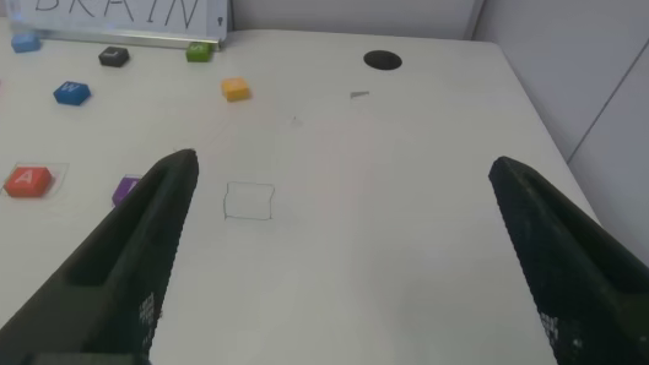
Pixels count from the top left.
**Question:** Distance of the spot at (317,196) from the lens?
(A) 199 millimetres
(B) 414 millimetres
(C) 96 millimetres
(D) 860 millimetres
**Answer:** (B)

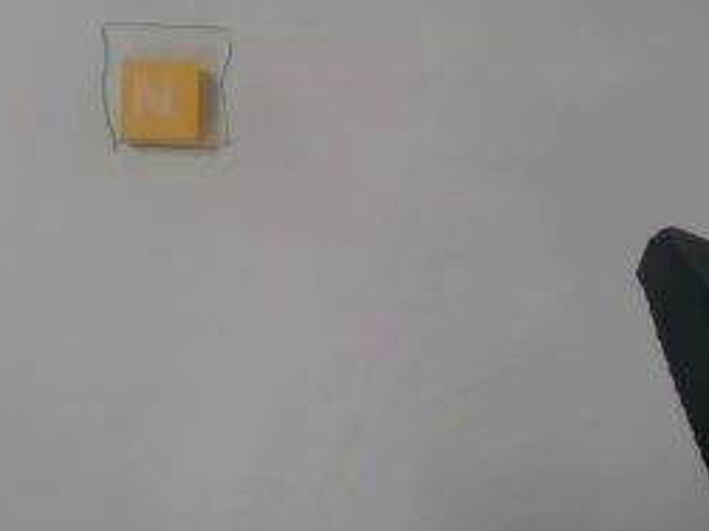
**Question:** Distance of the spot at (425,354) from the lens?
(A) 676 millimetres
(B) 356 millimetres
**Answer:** (B)

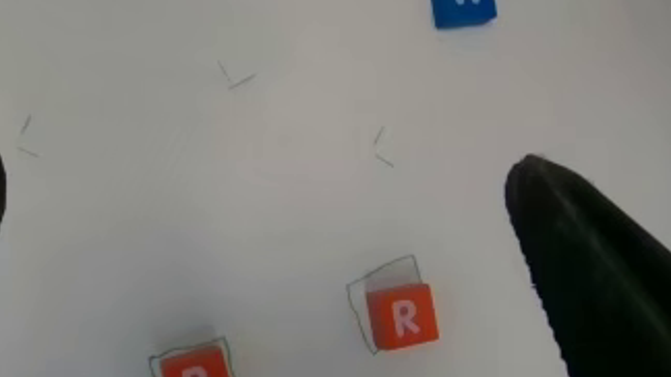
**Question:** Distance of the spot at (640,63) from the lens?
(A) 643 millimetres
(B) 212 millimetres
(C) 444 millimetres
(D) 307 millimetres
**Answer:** (C)

